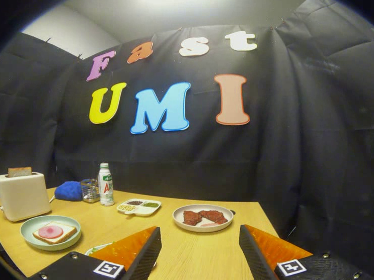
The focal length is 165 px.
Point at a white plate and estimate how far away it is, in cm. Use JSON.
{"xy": [224, 224], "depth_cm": 45.3}
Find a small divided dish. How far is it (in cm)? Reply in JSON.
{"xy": [139, 206], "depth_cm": 61.4}
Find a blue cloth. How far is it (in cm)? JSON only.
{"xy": [69, 191], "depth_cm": 59.8}
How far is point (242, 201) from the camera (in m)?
0.760
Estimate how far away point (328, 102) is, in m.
0.541
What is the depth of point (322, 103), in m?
0.556
